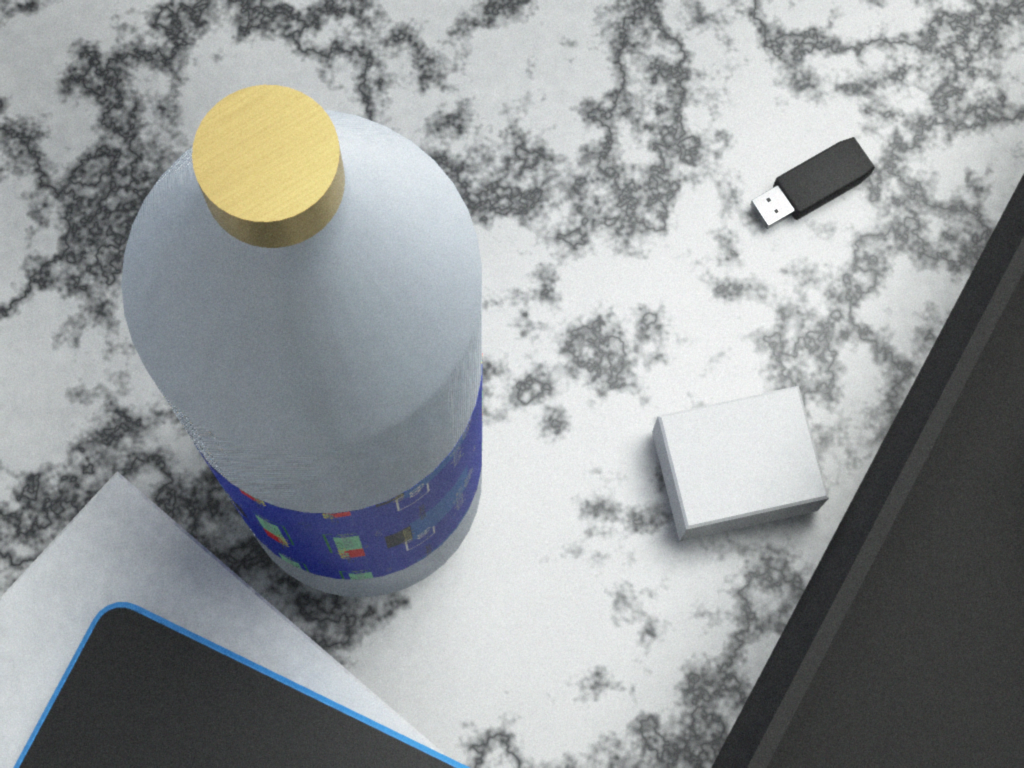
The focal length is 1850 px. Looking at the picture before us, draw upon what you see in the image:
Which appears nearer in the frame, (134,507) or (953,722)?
(134,507)

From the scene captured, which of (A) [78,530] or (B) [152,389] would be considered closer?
(A) [78,530]

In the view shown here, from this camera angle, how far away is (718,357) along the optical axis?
69.2 cm

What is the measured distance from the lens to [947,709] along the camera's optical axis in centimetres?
65.6

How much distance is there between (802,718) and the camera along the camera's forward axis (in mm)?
654

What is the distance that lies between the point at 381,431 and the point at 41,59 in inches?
13.48

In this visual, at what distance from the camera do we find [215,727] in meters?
0.583

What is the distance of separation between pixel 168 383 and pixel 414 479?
93mm

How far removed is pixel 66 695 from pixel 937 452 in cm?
32.0

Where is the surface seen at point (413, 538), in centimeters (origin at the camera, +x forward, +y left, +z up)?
(58.7, 3.1, -4.9)

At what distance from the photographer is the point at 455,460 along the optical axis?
53.9 centimetres

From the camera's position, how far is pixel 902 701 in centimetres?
65.7

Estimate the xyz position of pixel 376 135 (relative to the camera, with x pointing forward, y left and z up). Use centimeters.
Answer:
(44.6, 3.3, 6.0)

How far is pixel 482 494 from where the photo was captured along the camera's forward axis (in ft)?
2.221

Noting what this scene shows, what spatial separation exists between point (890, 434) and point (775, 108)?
0.139 m

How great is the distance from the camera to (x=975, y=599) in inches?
26.24

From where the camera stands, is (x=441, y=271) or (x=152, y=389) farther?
(x=152, y=389)
